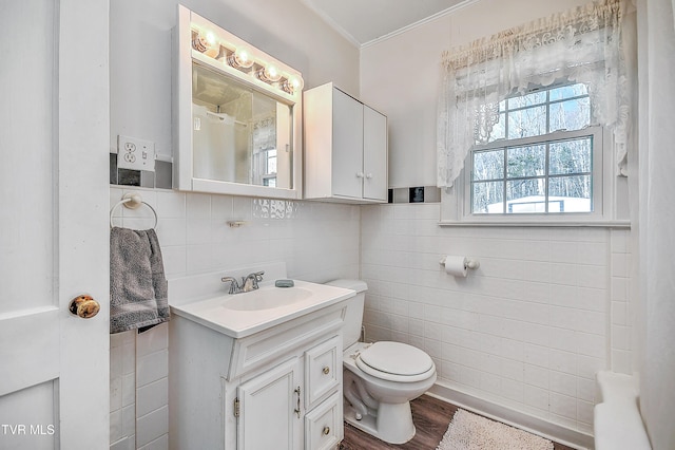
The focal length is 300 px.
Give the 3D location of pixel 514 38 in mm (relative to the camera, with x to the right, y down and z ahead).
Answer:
(983, -1036, 1681)

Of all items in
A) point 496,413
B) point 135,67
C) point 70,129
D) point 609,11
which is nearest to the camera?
point 70,129

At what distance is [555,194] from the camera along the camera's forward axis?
1678mm

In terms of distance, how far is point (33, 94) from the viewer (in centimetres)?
67

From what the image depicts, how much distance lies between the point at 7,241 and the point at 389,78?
2209mm

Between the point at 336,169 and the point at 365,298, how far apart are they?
1094 mm

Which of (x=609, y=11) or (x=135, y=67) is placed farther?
(x=609, y=11)

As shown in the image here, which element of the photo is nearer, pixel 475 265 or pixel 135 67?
pixel 135 67

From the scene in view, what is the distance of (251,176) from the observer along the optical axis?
1.50 metres

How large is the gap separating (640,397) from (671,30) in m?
1.29

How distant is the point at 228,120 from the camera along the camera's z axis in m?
1.44

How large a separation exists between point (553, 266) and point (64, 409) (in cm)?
206

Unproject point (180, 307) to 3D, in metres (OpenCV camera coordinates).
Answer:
(-0.62, 0.33, 1.20)

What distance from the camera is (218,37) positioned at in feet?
4.43

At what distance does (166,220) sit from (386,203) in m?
1.45

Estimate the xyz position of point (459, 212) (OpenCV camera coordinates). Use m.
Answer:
(0.78, -0.08, 1.94)

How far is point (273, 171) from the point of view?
1610 mm

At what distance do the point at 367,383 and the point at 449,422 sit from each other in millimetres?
607

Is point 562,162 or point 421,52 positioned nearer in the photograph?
point 562,162

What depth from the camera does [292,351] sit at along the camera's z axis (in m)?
1.24

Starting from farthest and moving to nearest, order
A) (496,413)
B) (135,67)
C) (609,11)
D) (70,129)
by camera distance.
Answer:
1. (496,413)
2. (609,11)
3. (135,67)
4. (70,129)

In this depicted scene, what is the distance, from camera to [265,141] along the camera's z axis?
1585 millimetres

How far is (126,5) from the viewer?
1147 millimetres
